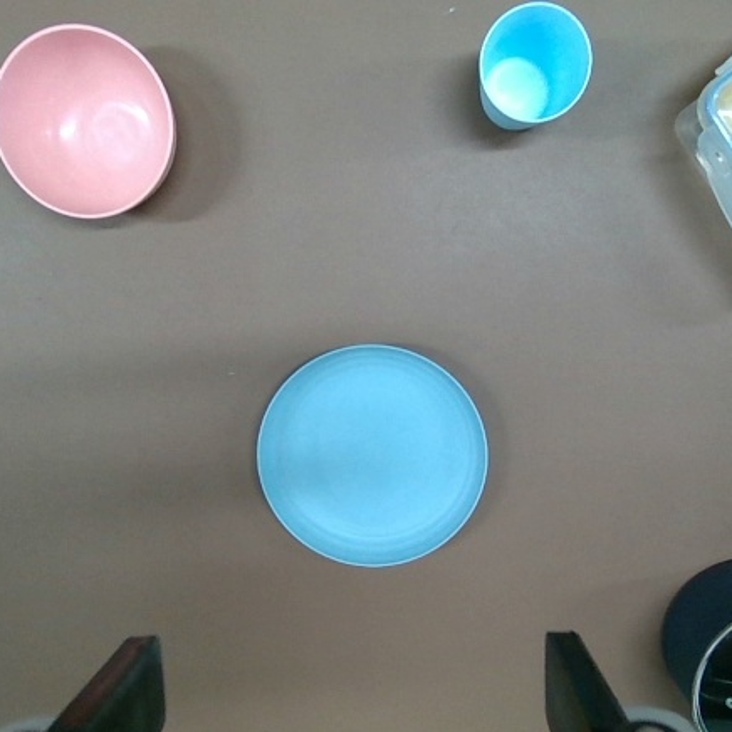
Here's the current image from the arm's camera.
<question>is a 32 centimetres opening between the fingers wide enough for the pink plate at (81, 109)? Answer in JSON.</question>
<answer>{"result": true}</answer>
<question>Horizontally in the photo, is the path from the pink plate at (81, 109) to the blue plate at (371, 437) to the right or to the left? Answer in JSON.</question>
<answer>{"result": "right"}</answer>
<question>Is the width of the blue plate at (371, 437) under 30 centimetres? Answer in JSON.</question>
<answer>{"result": true}</answer>
